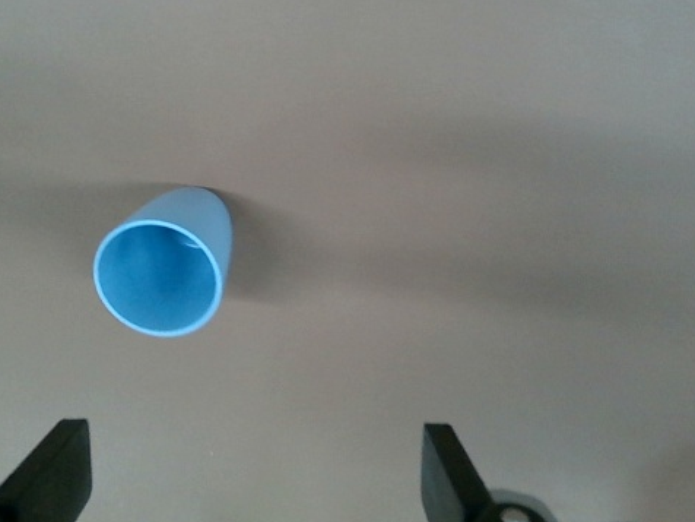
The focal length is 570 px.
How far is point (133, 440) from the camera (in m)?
0.524
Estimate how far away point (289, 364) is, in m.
0.483
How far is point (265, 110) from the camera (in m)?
0.402
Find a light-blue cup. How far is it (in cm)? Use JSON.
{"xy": [164, 261], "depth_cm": 41.3}
